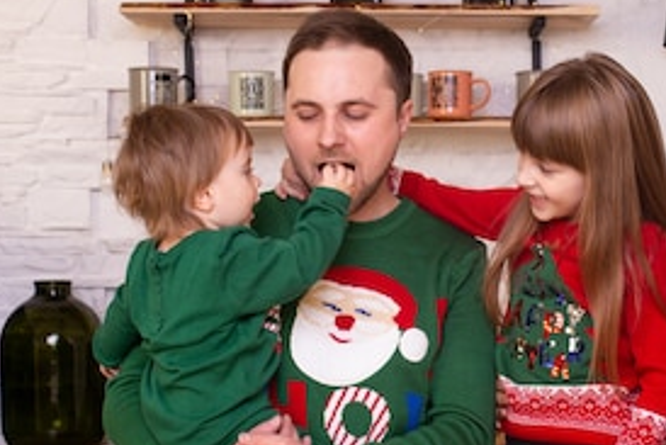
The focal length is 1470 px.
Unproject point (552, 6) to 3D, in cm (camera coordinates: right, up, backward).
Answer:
(50, 49, -336)

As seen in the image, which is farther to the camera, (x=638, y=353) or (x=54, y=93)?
(x=54, y=93)

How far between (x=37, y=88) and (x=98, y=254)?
40cm

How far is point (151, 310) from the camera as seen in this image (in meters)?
1.98

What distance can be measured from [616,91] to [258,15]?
1410 millimetres

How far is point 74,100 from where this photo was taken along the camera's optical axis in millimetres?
3528

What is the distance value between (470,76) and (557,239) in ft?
3.86

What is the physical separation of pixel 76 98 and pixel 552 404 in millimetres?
1746

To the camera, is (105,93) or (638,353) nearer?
(638,353)

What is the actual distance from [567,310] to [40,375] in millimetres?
1559

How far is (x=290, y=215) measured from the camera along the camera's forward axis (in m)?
2.07

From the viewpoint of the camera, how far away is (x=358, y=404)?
1909mm

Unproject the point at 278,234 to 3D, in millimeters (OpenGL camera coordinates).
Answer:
(-75, -17, -2066)

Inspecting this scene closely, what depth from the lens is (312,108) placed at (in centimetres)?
198

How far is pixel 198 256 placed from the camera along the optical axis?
1.92 m

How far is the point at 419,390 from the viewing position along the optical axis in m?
1.94

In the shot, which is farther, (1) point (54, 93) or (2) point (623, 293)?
(1) point (54, 93)

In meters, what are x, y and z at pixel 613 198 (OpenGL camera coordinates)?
(0.40, 0.04, -2.09)

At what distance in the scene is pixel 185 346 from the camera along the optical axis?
1.93 meters

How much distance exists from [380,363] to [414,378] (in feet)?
0.17

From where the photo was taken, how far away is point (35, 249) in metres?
3.55
